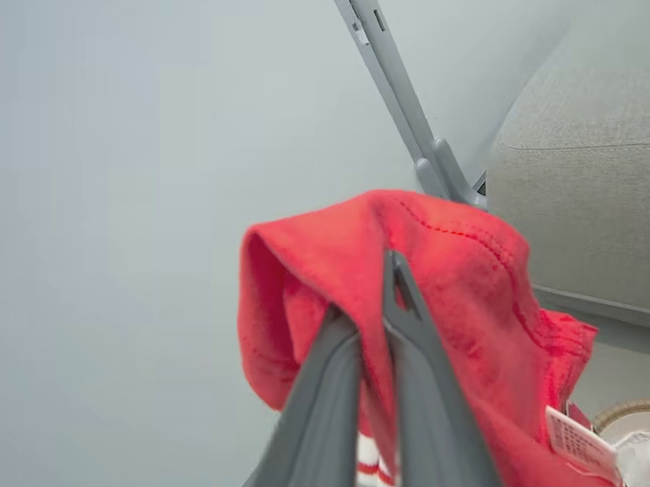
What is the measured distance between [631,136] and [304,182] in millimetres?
416

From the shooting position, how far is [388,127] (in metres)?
0.69

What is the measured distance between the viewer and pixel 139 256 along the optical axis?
49.1cm

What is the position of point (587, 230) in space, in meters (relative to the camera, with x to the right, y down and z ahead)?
(0.316, -0.017, 0.446)

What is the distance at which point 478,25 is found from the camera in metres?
0.77

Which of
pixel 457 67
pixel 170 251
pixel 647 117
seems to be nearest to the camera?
pixel 647 117

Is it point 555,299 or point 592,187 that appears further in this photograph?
point 555,299

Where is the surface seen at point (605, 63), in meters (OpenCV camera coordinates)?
(0.325, -0.211, 0.431)

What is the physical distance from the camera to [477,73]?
0.79 metres

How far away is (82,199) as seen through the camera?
0.45 m

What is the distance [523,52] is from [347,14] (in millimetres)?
511

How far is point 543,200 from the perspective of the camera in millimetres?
467

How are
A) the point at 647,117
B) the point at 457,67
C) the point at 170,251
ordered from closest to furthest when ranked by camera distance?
the point at 647,117
the point at 170,251
the point at 457,67

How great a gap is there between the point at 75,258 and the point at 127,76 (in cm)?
20.6

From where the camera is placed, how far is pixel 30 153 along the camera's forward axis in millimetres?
414

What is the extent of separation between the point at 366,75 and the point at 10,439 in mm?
668

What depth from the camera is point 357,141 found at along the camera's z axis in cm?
65.3

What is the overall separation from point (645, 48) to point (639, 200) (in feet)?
0.61

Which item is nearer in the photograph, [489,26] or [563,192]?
[563,192]

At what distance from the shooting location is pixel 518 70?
87.7cm

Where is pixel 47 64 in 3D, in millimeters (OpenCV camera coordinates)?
(-268, -173, 409)

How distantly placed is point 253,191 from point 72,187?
209 mm
